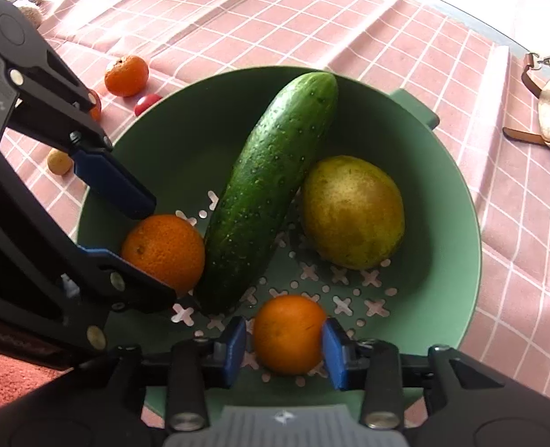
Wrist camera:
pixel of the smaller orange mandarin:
289,332
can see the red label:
No
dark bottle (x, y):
No dark bottle in view
